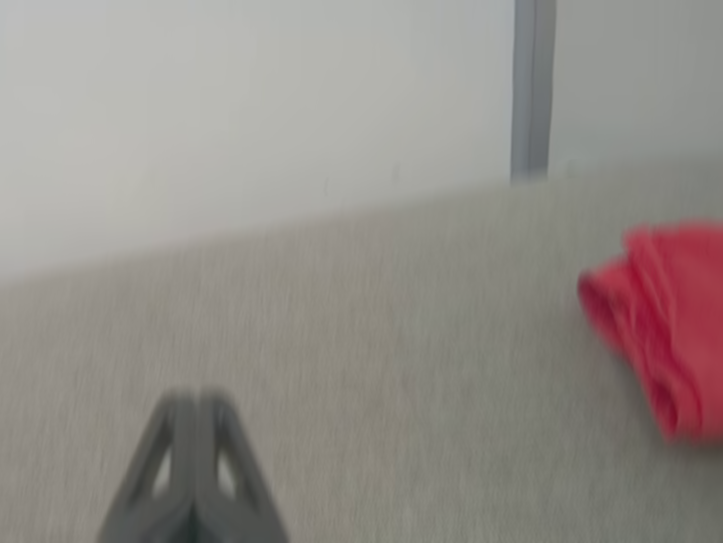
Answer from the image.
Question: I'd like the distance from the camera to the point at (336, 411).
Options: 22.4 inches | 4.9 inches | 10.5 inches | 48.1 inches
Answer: 10.5 inches

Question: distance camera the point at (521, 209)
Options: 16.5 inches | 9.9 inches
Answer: 16.5 inches

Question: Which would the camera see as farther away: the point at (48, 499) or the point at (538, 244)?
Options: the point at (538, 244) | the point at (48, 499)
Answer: the point at (538, 244)

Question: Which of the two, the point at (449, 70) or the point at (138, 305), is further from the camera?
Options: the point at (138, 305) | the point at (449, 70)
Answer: the point at (449, 70)

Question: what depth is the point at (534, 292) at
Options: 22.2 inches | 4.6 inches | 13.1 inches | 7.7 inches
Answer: 13.1 inches

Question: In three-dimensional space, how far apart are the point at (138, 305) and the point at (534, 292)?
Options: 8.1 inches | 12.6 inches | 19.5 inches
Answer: 8.1 inches

